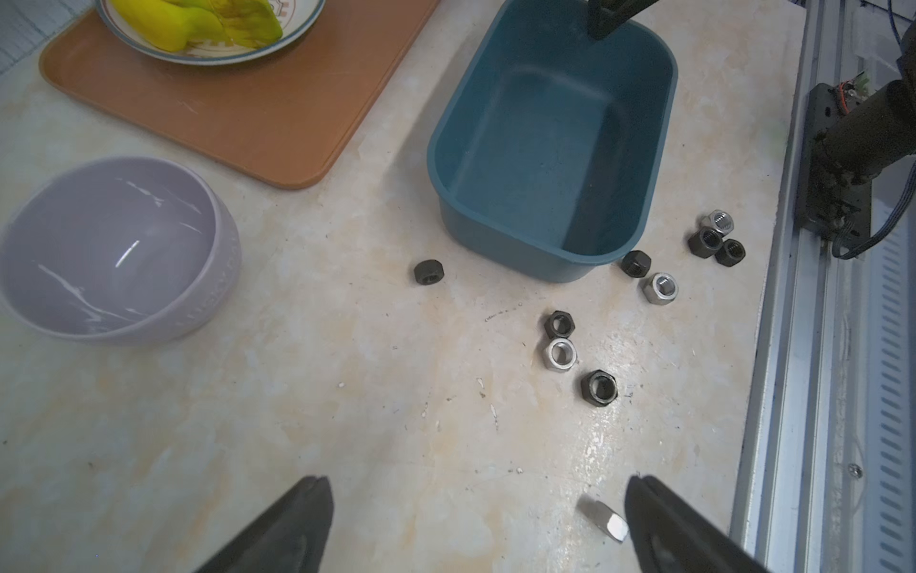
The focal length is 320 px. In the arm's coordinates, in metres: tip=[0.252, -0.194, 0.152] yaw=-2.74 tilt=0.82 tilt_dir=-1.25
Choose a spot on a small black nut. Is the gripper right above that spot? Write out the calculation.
Small black nut: at (637, 261)
Going straight down, the gripper lands at: (451, 453)
Gap right in the picture ≈ 0.155 m
Gap up in the picture ≈ 0.140 m
Picture right, in the arm's axes = (cos(yaw), sin(yaw)) = (cos(-2.74), sin(-2.74)) = (-0.920, -0.391)
Picture up, in the arm's axes = (-sin(yaw), cos(yaw)) = (0.391, -0.920)
Move = gap right * picture right + gap up * picture up = 0.155 * (-0.920, -0.391) + 0.140 * (0.391, -0.920) = (-0.088, -0.189) m
Goal = tip + move = (0.252, -0.194) + (-0.088, -0.189) = (0.164, -0.383) m
Distance to move = sqrt((-0.088)^2 + (-0.189)^2) = 0.208 m
Lined up (within 0.02 m)? 0.208 >= 0.02, so no
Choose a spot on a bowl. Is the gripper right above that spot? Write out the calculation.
Bowl: at (122, 251)
Going straight down, the gripper lands at: (451, 453)
Gap right in the picture ≈ -0.228 m
Gap up in the picture ≈ 0.122 m
Picture right, in the arm's axes = (cos(yaw), sin(yaw)) = (cos(-2.74), sin(-2.74)) = (-0.920, -0.391)
Picture up, in the arm's axes = (-sin(yaw), cos(yaw)) = (0.391, -0.920)
Move = gap right * picture right + gap up * picture up = -0.228 * (-0.920, -0.391) + 0.122 * (0.391, -0.920) = (0.257, -0.023) m
Goal = tip + move = (0.252, -0.194) + (0.257, -0.023) = (0.509, -0.217) m
Distance to move = sqrt(0.257^2 + (-0.023)^2) = 0.258 m
Lined up (within 0.02 m)? 0.258 >= 0.02, so no
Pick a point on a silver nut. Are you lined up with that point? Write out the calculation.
Silver nut: at (660, 291)
Going straight down, the gripper lands at: (451, 453)
Gap right in the picture ≈ 0.181 m
Gap up in the picture ≈ 0.121 m
Picture right, in the arm's axes = (cos(yaw), sin(yaw)) = (cos(-2.74), sin(-2.74)) = (-0.920, -0.391)
Picture up, in the arm's axes = (-sin(yaw), cos(yaw)) = (0.391, -0.920)
Move = gap right * picture right + gap up * picture up = 0.181 * (-0.920, -0.391) + 0.121 * (0.391, -0.920) = (-0.119, -0.182) m
Goal = tip + move = (0.252, -0.194) + (-0.119, -0.182) = (0.133, -0.376) m
Distance to move = sqrt((-0.119)^2 + (-0.182)^2) = 0.217 m
Lined up (within 0.02 m)? 0.217 >= 0.02, so no
